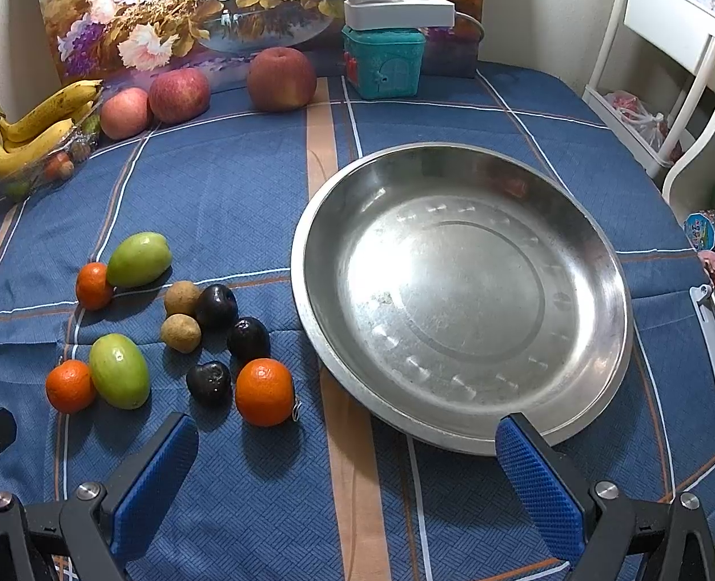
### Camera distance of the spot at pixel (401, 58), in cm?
Roughly 32 cm

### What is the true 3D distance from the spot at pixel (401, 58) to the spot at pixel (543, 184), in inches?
Roughly 8 in

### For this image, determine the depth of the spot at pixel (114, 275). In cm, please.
Roughly 21 cm

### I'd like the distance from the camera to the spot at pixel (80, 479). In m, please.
Roughly 0.15 m

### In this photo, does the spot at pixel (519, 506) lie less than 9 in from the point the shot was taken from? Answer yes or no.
Yes

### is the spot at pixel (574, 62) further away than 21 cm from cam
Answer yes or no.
Yes

